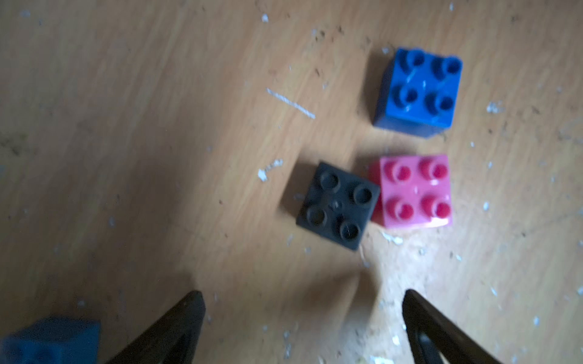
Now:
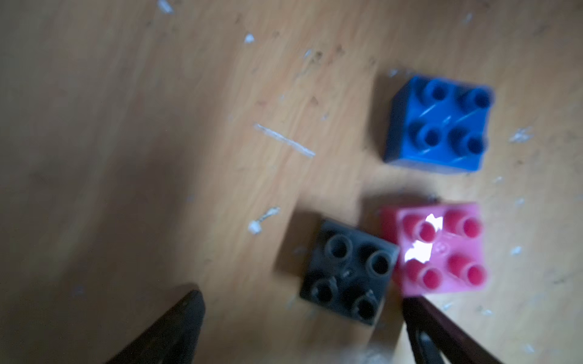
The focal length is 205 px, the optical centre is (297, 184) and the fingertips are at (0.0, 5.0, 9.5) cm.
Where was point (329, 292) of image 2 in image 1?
[321, 215]
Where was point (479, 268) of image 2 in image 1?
[445, 205]
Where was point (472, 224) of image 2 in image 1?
[441, 168]
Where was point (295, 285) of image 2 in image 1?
[294, 221]
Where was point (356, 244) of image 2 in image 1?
[345, 181]
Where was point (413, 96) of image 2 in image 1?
[396, 64]
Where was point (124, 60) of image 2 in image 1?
[160, 32]
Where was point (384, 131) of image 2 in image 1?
[375, 99]
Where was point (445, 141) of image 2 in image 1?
[422, 102]
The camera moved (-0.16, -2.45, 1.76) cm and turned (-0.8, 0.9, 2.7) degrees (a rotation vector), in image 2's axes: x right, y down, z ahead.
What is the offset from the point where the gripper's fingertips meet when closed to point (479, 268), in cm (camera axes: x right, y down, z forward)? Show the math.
Same point in image 1: (445, 205)
Lens distortion: small
Corrected for the turn = (445, 205) rotated by (0.8, -0.9, -2.7) degrees = (441, 195)
Parallax in y = 195 - 268 = -73 px
Pixels from centre = 195 - 184 = 11 px
Depth = (focal length × move down - pixels from centre × move ahead) / parallax = (205 × (-2.45) - 11 × 1.76) / (-73) = (-502.25 - 19.36) / (-73) = -521.61 / (-73) = 7.1 cm
Right of the camera = (x - centre x) × depth / focal length = (479 - 297) × 7.1 / 205 = 6.3 cm
Down from the camera = (y - centre y) × depth / focal length = (268 - 184) × 7.1 / 205 = 2.9 cm
Offset = (right, down, depth) - fingertips = (6.3, 2.9, 7.1) - (0.0, 5.0, 9.5) = (6.3, -2.1, -2.4) cm
Would the fingertips close on that exact spot? no
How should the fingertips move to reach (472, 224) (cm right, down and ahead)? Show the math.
Same point in image 1: (441, 168)
Lens distortion: small
Corrected for the turn = (441, 168) rotated by (0.8, -0.9, -2.7) degrees = (435, 159)
Parallax in y = 159 - 224 = -65 px
Pixels from centre = 159 - 184 = -25 px
Depth = (focal length × move down - pixels from centre × move ahead) / parallax = (205 × (-2.45) - (-25) × 1.76) / (-65) = (-502.25 - (-44)) / (-65) = -458.25 / (-65) = 7.0 cm
Right of the camera = (x - centre x) × depth / focal length = (472 - 297) × 7.0 / 205 = 6.0 cm
Down from the camera = (y - centre y) × depth / focal length = (224 - 184) × 7.0 / 205 = 1.4 cm
Offset = (right, down, depth) - fingertips = (6.0, 1.4, 7.0) - (0.0, 5.0, 9.5) = (6.0, -3.6, -2.5) cm
Would the fingertips close on that exact spot? no
